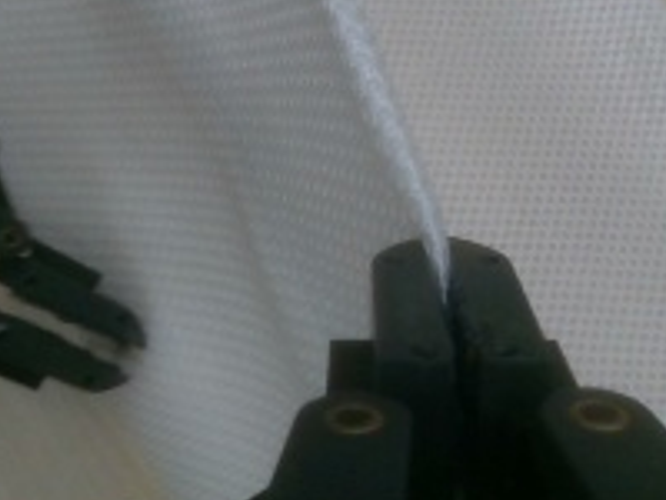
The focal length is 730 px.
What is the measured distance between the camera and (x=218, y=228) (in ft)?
0.648

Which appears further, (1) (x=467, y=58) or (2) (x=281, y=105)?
(1) (x=467, y=58)

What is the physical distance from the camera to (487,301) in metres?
0.091

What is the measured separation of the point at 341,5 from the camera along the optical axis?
130 millimetres

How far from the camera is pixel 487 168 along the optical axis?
233 millimetres

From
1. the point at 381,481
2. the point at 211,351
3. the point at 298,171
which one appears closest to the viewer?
the point at 381,481

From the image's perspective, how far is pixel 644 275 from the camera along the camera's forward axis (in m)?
0.219

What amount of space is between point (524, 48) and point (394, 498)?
0.694 feet

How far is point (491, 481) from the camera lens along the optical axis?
0.264 ft

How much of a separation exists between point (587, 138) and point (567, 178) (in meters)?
0.016

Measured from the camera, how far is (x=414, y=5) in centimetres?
24.9

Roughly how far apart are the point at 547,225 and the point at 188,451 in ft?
0.430

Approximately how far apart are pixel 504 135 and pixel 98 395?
0.515 ft

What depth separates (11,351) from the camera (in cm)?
18.6

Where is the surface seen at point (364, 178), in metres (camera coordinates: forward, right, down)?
(0.134, 0.006, -0.013)

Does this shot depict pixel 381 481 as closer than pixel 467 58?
Yes

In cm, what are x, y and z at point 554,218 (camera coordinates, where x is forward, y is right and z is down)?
(22.6, 7.0, -1.0)

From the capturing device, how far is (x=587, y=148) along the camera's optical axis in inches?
9.18

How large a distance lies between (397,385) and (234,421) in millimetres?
139

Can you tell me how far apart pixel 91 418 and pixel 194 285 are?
0.216 feet

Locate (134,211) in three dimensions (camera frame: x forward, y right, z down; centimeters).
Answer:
(21.4, -5.7, -1.1)

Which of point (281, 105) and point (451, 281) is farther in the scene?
point (281, 105)

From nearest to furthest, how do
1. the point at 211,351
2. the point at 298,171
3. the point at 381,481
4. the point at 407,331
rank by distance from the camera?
1. the point at 381,481
2. the point at 407,331
3. the point at 298,171
4. the point at 211,351
